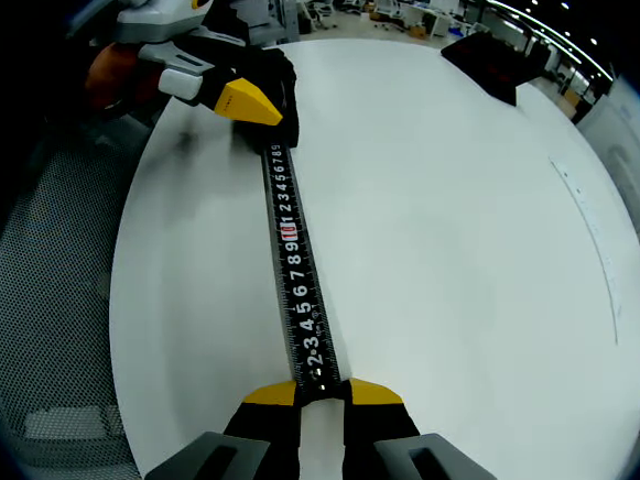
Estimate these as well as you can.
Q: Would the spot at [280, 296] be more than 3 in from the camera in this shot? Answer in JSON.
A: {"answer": true}
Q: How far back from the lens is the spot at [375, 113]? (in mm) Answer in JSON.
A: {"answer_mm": 215}
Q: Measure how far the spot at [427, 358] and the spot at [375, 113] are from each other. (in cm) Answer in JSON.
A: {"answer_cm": 22.7}
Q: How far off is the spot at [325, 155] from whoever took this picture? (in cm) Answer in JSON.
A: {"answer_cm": 19.6}
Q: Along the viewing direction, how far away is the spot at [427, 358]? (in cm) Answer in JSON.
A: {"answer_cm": 12.0}
